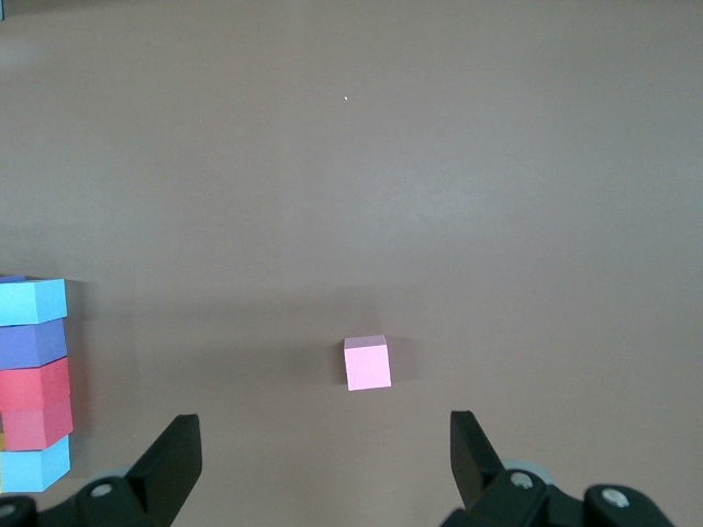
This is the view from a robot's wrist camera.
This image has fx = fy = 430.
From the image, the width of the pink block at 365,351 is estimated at 58 mm.
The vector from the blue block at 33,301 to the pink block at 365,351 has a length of 471 mm.
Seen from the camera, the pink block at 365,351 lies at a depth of 594 mm.
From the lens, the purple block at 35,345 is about 595 mm away.
